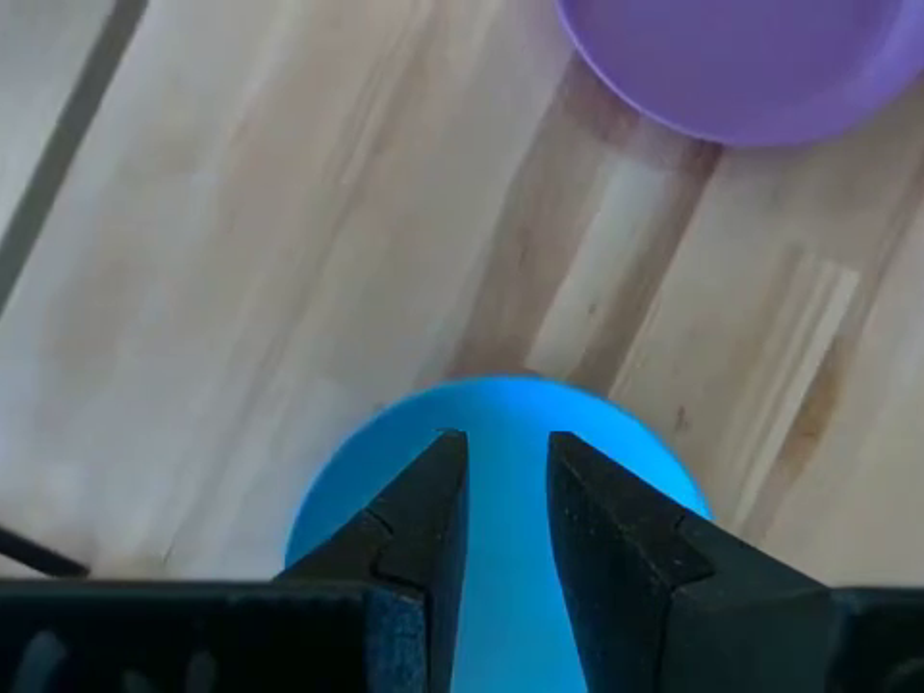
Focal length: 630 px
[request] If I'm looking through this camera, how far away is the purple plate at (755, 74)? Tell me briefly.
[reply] 30.3 cm from the camera.
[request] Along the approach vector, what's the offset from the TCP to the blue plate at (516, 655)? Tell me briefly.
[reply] 14.0 cm or so.
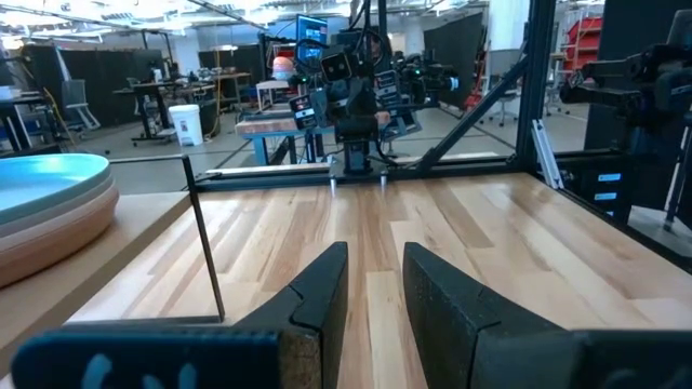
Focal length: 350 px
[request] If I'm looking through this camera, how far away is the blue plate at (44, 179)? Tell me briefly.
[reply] 29.2 cm from the camera.
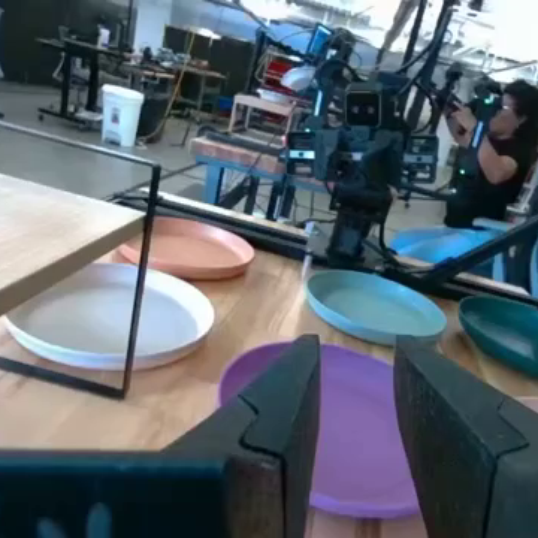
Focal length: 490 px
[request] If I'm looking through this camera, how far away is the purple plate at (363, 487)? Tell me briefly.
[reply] 33.4 cm from the camera.
